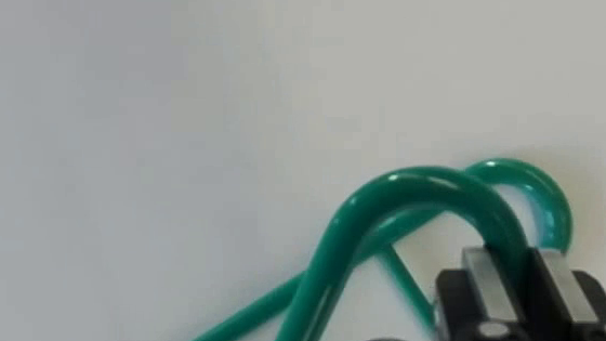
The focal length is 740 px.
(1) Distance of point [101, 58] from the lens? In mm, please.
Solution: Approximately 301mm
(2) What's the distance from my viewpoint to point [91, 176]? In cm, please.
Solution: Approximately 30.7cm
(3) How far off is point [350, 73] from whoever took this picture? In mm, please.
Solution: Approximately 267mm
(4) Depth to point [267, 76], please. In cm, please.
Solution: Approximately 27.7cm
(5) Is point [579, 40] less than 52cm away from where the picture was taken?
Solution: Yes
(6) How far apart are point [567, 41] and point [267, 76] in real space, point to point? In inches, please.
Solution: Approximately 4.2in
